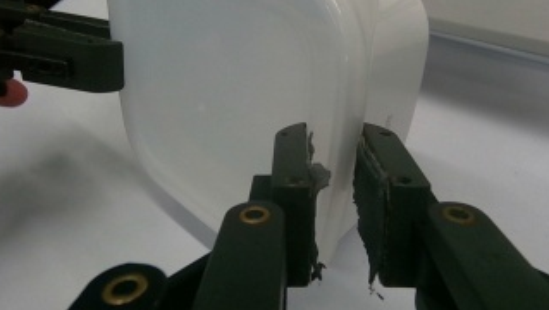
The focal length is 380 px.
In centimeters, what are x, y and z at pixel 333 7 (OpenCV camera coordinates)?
(1.4, -3.5, 8.5)

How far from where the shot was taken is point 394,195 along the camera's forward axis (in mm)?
73

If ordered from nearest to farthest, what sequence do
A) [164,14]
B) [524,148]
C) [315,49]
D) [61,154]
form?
1. [315,49]
2. [164,14]
3. [524,148]
4. [61,154]

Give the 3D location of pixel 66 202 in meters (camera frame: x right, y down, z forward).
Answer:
(-0.137, 0.031, 0.259)

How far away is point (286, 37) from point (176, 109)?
86 millimetres

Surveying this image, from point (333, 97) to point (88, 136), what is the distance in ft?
0.813

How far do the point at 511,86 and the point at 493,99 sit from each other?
0.040 feet

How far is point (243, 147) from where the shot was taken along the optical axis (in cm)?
14.5

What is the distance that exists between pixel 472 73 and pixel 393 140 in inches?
5.55

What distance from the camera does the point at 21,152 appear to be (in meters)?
0.304

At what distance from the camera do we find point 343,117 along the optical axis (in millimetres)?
93

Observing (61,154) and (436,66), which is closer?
(436,66)

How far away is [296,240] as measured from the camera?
7.6 cm

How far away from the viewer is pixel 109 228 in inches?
9.22

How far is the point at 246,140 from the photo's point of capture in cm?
14.0

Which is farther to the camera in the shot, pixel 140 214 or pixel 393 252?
pixel 140 214

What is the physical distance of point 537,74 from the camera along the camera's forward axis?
0.184m

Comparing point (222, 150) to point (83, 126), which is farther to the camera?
point (83, 126)

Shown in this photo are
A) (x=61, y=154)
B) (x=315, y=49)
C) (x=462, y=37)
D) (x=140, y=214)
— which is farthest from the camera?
(x=61, y=154)

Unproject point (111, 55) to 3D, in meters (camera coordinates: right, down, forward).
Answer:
(-0.072, -0.044, 0.168)

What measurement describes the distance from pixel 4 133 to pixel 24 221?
0.108 meters

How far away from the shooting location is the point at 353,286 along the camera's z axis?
0.168 meters

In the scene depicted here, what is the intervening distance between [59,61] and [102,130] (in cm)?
13.8
